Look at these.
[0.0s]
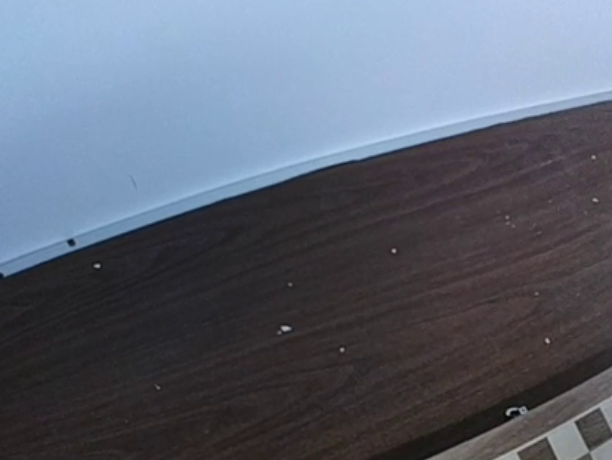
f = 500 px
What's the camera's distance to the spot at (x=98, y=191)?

About 0.512 m from the camera.

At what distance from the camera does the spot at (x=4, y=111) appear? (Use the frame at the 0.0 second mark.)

Approximately 0.400 m.

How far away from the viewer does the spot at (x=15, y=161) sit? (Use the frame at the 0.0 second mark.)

Roughly 0.440 m from the viewpoint.

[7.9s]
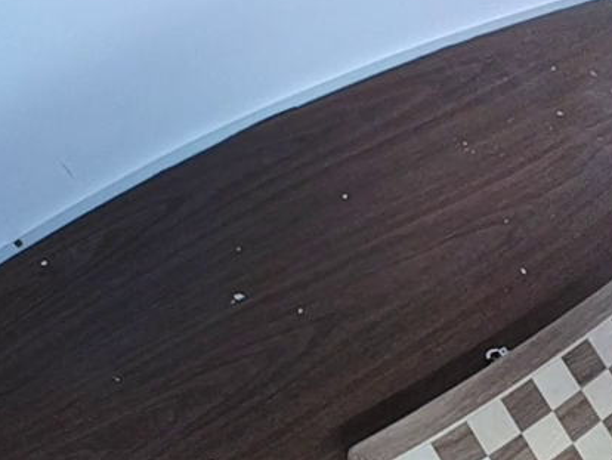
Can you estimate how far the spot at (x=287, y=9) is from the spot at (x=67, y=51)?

I get 0.220 m.

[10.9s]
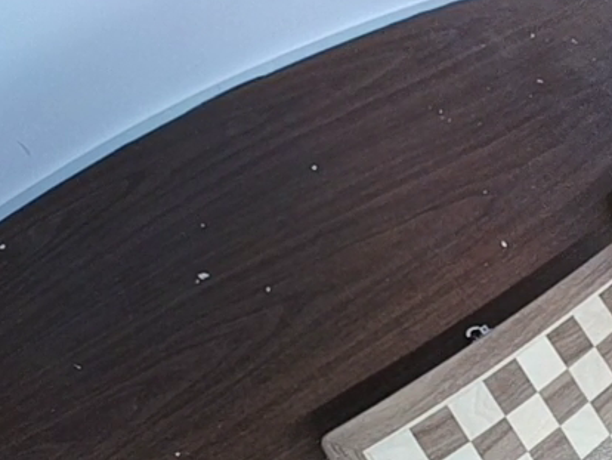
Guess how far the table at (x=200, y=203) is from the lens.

The depth is 0.433 m.

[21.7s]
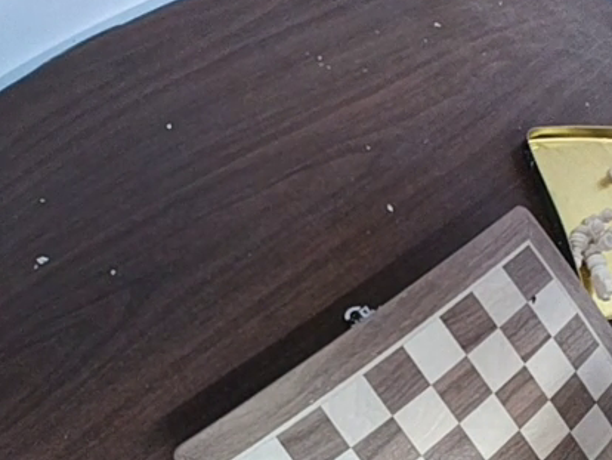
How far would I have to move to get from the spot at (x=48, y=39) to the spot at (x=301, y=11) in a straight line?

~0.238 m

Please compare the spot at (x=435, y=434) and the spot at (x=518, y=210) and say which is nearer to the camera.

I'd say the spot at (x=435, y=434).

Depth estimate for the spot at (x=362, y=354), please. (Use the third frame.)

Somewhere near 0.359 m.

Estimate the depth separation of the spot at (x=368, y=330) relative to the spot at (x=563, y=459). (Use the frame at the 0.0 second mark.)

The spot at (x=368, y=330) sits 0.112 m further back.

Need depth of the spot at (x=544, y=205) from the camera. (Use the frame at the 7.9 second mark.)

Somewhere near 0.450 m.

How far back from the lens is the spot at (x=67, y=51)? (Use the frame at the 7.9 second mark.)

Estimated at 0.392 m.

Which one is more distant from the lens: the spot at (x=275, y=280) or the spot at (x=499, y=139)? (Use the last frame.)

The spot at (x=499, y=139), I'd say.

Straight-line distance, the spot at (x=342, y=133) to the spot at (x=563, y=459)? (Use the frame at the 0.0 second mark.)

Straight line: 0.427 m.

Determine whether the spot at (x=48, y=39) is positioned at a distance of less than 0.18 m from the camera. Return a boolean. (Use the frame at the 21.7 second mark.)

false

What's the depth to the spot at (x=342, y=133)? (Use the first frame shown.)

The spot at (x=342, y=133) sits about 0.593 m away.

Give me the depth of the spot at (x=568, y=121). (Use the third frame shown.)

I'd estimate 0.469 m.

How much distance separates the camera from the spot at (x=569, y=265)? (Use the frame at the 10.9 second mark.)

About 0.386 m from the camera.

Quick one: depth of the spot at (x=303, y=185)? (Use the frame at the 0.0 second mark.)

Roughly 0.562 m.

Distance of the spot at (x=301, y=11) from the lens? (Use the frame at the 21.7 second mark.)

It's roughly 0.445 m from the lens.

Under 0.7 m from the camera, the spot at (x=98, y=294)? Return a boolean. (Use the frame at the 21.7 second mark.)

true

